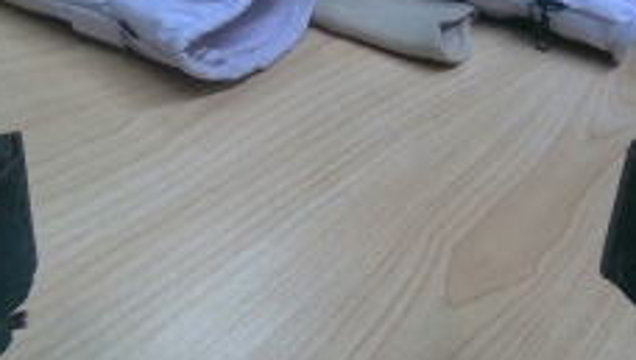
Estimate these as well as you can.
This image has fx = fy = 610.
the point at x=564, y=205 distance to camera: 22.5 centimeters
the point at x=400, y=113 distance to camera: 25.8 centimeters
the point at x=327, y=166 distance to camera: 22.1 centimeters
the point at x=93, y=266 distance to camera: 16.6 centimeters
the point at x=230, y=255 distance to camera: 17.8 centimeters
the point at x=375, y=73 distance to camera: 28.4 centimeters
